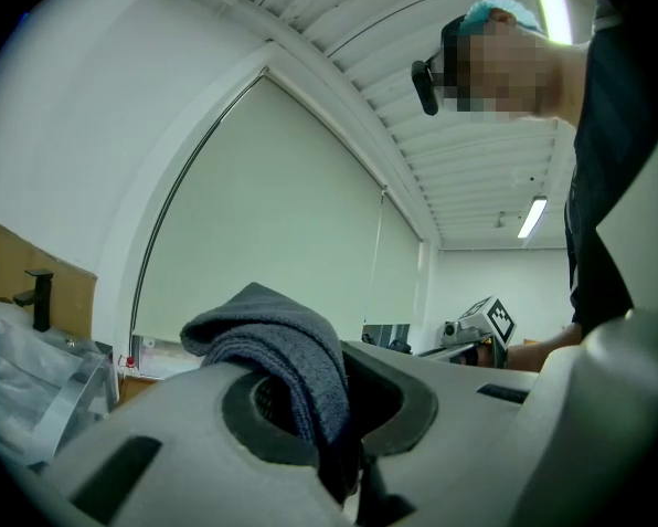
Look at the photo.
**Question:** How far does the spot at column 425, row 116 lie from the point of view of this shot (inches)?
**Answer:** 47.4

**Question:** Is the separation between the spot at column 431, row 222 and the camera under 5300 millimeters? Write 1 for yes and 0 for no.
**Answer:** 1

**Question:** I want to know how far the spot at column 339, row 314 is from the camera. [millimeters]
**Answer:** 1393

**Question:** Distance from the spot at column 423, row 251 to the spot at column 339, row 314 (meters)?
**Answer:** 2.640

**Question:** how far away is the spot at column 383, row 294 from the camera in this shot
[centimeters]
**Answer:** 197.0

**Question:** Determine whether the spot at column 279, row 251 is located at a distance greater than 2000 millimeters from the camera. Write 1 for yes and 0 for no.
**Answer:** 0

